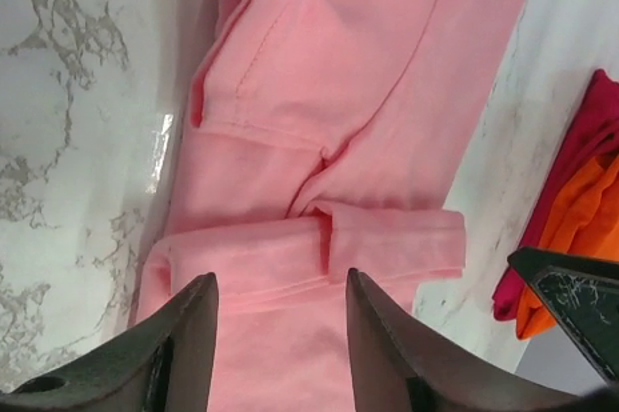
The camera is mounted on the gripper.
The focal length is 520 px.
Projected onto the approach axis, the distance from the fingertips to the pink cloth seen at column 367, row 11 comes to 11.4 cm.
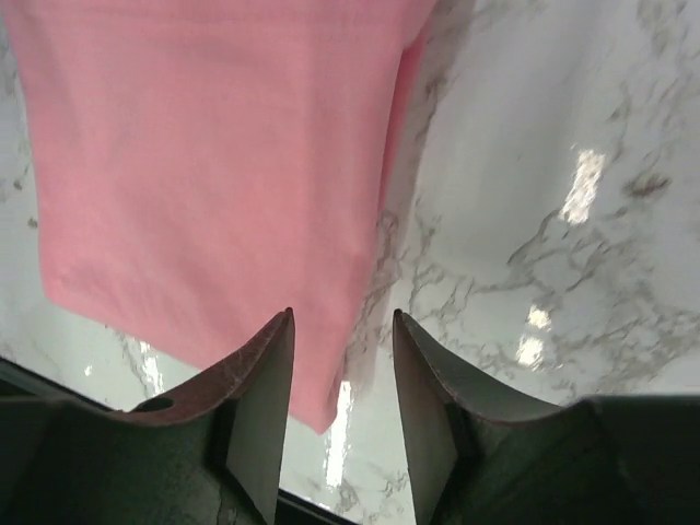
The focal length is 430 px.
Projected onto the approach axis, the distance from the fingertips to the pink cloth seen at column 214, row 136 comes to 8.2 cm.
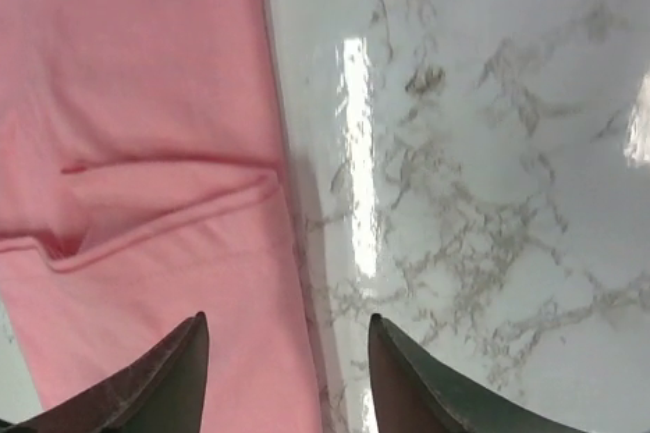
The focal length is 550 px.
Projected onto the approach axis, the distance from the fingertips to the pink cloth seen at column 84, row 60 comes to 12.7 cm.
